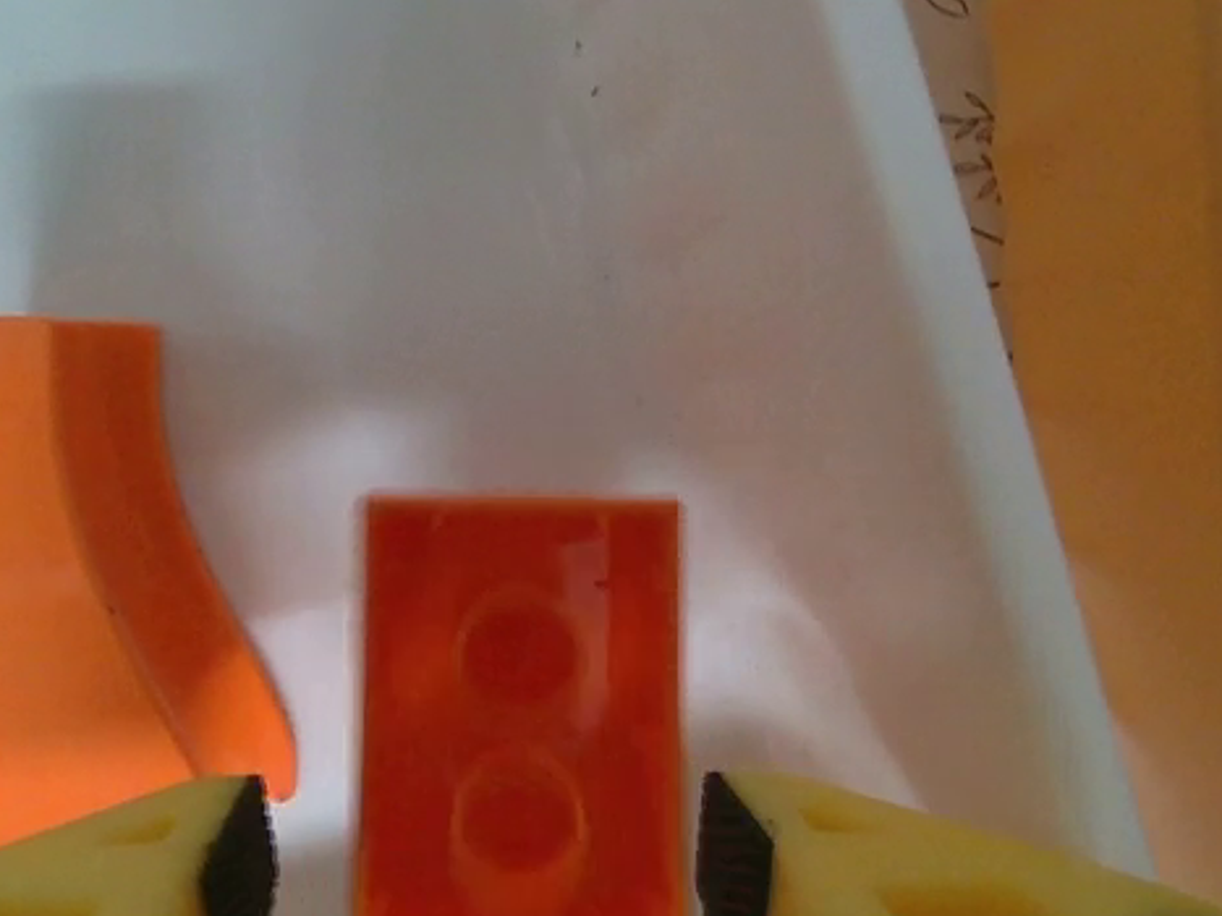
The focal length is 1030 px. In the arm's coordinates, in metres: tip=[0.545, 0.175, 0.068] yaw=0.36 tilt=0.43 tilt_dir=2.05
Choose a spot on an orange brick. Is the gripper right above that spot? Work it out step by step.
Orange brick: pixel (524, 744)
Spot straight below the gripper: (496, 747)
Error right in the picture: about 0.004 m
Error up in the picture: about 0.001 m
Picture right, in the arm's axes = (cos(yaw), sin(yaw)) = (cos(0.36), sin(0.36)) = (0.936, 0.352)
Picture up, in the arm's axes = (-sin(yaw), cos(yaw)) = (-0.352, 0.936)
Move = error right * picture right + error up * picture up = 0.004 * (0.936, 0.352) + 0.001 * (-0.352, 0.936) = (0.003, 0.002) m
Goal = tip + move = (0.545, 0.175) + (0.003, 0.002) = (0.548, 0.177) m
Length of the move = sqrt(0.003^2 + 0.002^2) = 0.004 m
Lined up (within 0.02 m)? 0.004 < 0.02, so yes
